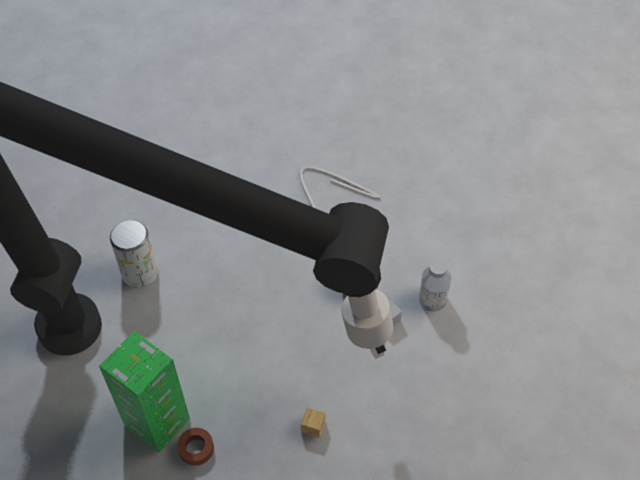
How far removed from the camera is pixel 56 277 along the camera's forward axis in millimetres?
1491

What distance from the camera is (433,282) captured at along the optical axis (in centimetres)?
161.5

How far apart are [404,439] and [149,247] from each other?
0.539m

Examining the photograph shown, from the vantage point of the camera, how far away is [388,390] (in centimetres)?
159.4

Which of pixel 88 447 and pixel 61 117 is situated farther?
pixel 88 447

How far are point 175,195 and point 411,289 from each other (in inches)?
24.62

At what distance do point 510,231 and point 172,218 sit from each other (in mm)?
630

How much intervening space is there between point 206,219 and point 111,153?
620mm

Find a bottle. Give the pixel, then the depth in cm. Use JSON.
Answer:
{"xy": [435, 286], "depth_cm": 161.8}

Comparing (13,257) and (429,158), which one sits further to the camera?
(429,158)

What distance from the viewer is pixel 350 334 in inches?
54.99

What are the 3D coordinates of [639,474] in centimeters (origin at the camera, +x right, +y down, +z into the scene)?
(50.2, 36.8, 150.6)

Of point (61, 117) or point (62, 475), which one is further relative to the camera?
point (62, 475)

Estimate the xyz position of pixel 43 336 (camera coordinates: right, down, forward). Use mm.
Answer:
(-466, 163, 1619)

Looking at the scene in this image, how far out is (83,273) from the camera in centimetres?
173.2

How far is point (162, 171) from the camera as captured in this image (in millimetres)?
1193

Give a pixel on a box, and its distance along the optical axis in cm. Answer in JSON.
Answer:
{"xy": [146, 390], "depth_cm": 137.8}

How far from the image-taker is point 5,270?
1737mm

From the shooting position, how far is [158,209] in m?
1.813
